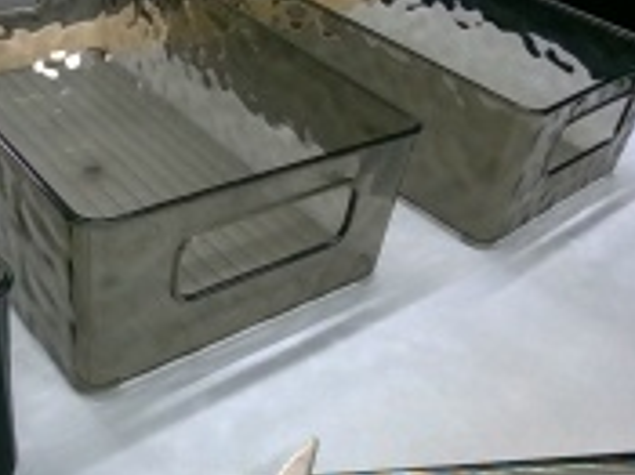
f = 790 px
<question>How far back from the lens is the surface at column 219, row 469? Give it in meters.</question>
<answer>around 0.258 meters</answer>
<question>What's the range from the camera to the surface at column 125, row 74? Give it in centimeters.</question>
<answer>around 47.4 centimeters</answer>
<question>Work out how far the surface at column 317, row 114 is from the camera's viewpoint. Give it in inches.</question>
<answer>around 14.3 inches</answer>
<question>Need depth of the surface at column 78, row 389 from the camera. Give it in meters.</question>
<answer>around 0.273 meters</answer>
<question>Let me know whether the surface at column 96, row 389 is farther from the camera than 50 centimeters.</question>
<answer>no</answer>
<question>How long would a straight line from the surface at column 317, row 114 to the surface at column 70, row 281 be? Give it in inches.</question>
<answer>around 6.2 inches</answer>
